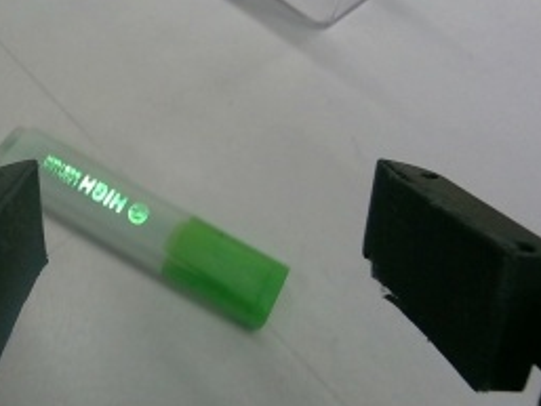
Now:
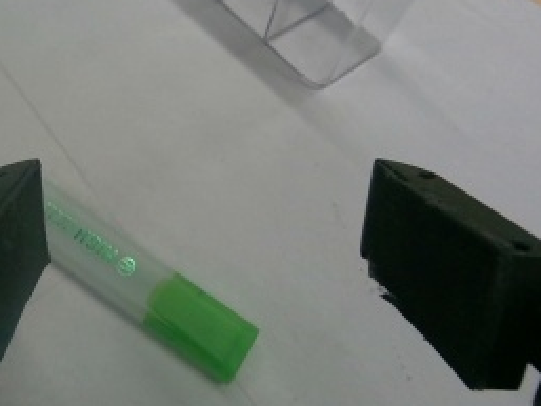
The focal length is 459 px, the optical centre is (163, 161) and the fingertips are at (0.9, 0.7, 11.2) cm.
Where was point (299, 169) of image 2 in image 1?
[312, 107]
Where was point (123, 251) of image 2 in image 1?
[133, 198]
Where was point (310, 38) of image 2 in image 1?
out of view
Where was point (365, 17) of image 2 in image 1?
out of view
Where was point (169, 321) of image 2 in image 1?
[192, 266]
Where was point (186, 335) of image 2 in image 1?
[210, 278]
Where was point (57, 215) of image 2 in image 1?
[60, 170]
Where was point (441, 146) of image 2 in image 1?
[456, 74]
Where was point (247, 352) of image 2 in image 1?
[278, 293]
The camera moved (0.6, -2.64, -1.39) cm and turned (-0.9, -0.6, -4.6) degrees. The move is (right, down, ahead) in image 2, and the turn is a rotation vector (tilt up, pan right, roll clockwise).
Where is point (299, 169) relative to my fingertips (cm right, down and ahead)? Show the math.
Match in image 1: (312, 107)
Lens distortion: small
Without the rotation = (312, 107) rotated by (0.9, 0.6, 4.6) degrees = (322, 112)
Parallax in y = 112 - 169 = -57 px
Pixels from centre = 112 - 161 = -49 px
Depth = (focal length * move down - pixels from centre * move ahead) / parallax = (459 * (-2.64) - (-49) * (-1.39)) / (-57) = (-1211.76 - 68.11) / (-57) = -1279.87 / (-57) = 22.5 cm
Right of the camera = (x - centre x) * depth / focal length = (299 - 163) * 22.5 / 459 = 6.7 cm
Down from the camera = (y - centre y) * depth / focal length = (169 - 161) * 22.5 / 459 = 0.4 cm
From the fingertips = (right, down, depth) - fingertips = (6.7, 0.4, 22.5) - (0.9, 0.7, 11.2) = (5.8, -0.3, 11.3) cm
Is that point where the fingertips would close? no
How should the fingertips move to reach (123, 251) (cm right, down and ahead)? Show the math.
Match in image 1: (133, 198)
Lens distortion: small
Without the rotation = (133, 198) rotated by (0.9, 0.6, 4.6) degrees = (135, 188)
Parallax in y = 188 - 251 = -63 px
Pixels from centre = 188 - 161 = 27 px
Depth = (focal length * move down - pixels from centre * move ahead) / parallax = (459 * (-2.64) - 27 * (-1.39)) / (-63) = (-1211.76 - (-37.53)) / (-63) = -1174.23 / (-63) = 18.6 cm
Right of the camera = (x - centre x) * depth / focal length = (123 - 163) * 18.6 / 459 = -1.6 cm
Down from the camera = (y - centre y) * depth / focal length = (251 - 161) * 18.6 / 459 = 3.6 cm
From the fingertips = (right, down, depth) - fingertips = (-1.6, 3.6, 18.6) - (0.9, 0.7, 11.2) = (-2.5, 2.9, 7.4) cm
Is that point where the fingertips would close? no
